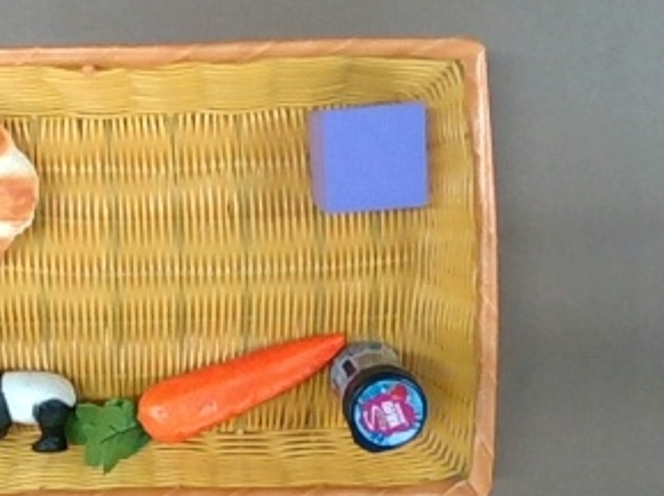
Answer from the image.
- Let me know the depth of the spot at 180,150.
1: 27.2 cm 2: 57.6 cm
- 2: 57.6 cm
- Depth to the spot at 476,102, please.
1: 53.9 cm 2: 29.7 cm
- 1: 53.9 cm
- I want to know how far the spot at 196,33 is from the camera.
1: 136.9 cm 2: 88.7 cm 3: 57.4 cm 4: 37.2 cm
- 3: 57.4 cm
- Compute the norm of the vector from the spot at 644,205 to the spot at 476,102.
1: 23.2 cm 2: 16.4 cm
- 2: 16.4 cm
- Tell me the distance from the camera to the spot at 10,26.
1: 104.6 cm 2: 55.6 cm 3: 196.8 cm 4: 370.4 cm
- 2: 55.6 cm
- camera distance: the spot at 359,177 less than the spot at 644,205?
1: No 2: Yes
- 2: Yes
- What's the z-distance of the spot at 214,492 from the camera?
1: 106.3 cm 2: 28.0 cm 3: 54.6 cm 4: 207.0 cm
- 3: 54.6 cm
